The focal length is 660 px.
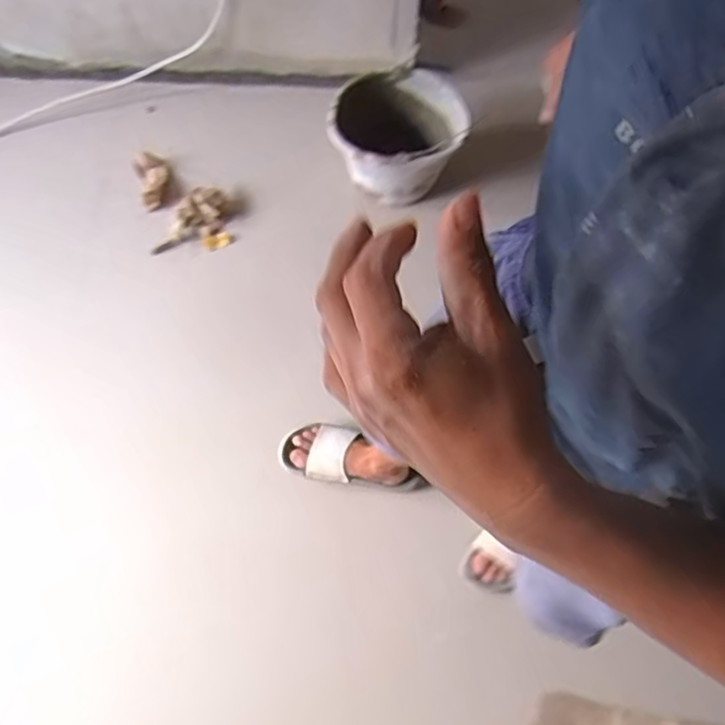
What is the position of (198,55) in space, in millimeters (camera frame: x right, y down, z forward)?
(-377, -709, 1519)

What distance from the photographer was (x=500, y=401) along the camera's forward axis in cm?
25.1

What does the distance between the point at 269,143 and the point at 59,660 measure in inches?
50.78

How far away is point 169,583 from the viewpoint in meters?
1.458

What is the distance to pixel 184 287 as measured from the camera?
148.9 cm

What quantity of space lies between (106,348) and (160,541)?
0.445 meters

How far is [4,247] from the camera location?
146.8 cm

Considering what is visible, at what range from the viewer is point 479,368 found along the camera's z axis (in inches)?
9.95

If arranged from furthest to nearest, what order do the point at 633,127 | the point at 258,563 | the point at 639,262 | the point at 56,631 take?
the point at 258,563 → the point at 56,631 → the point at 633,127 → the point at 639,262

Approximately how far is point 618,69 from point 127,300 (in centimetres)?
134.1

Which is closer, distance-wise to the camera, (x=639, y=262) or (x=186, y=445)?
(x=639, y=262)

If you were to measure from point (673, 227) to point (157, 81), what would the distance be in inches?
64.73

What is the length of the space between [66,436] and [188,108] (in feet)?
2.821

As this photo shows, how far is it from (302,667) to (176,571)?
348 mm

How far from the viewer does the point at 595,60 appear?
285 millimetres

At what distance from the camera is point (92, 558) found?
141.7cm

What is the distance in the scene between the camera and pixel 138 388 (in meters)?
1.486

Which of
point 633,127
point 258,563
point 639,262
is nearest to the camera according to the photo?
point 639,262

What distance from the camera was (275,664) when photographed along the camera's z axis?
138.4 cm

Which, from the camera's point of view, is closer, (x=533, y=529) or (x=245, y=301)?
(x=533, y=529)

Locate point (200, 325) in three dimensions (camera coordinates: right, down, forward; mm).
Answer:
(-373, -86, 1519)

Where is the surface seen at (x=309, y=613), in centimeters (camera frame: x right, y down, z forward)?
(-11.7, 54.9, 144.6)

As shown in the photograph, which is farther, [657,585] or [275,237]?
[275,237]
